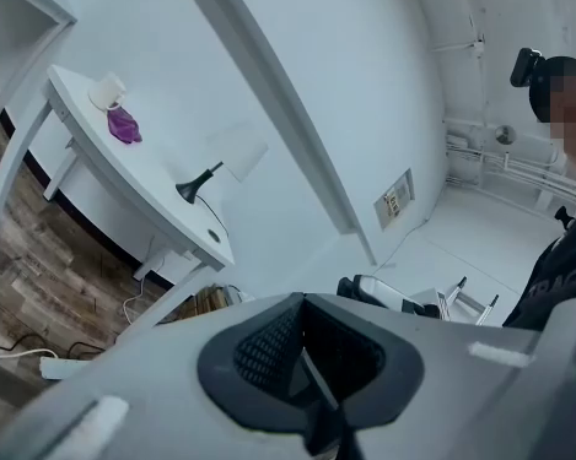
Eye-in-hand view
The depth of the surface at x=426, y=260 exceeds that of the surface at x=313, y=217 by 1.1 feet.
Looking at the surface at x=206, y=269 and the surface at x=321, y=200, what sits nearer the lens is the surface at x=206, y=269.
From the lens, the surface at x=136, y=176 is about 1.3 feet away.
The real-world distance between the surface at x=426, y=260 and the surface at x=313, y=217 is approximately 4.7 feet.
The actual distance between the surface at x=467, y=249 and the surface at x=445, y=180 is close to 3.2 feet.
Measured from the camera, the surface at x=445, y=180 is 6.4 feet away.
